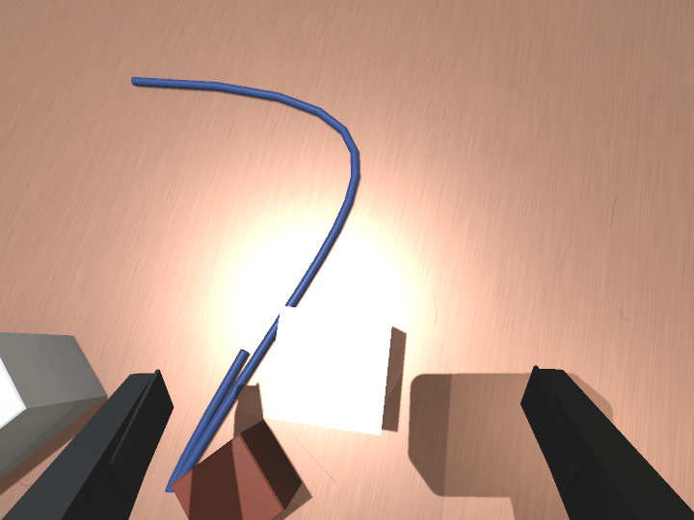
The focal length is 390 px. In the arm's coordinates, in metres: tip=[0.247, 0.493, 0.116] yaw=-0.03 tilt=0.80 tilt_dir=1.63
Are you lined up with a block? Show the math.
Block: pixel (330, 370)
Where the gripper would land if lowered straight down: (352, 381)
Error right in the image ≈ -0.008 m
Error up in the image ≈ 0.004 m
Image right, in the arm's axes = (cos(yaw), sin(yaw)) = (cos(-0.03), sin(-0.03)) = (1.000, -0.030)
Image up, in the arm's axes = (-sin(yaw), cos(yaw)) = (0.030, 1.000)
Move = error right × image right + error up × image up = -0.008 × (1.000, -0.030) + 0.004 × (0.030, 1.000) = (-0.008, 0.004) m
New position = tip + move = (0.247, 0.493) + (-0.008, 0.004) = (0.239, 0.497) m
Length of the move = √((-0.008)² + 0.004²) = 0.009 m
Lined up (within 0.02 m)? 0.009 < 0.02, so yes
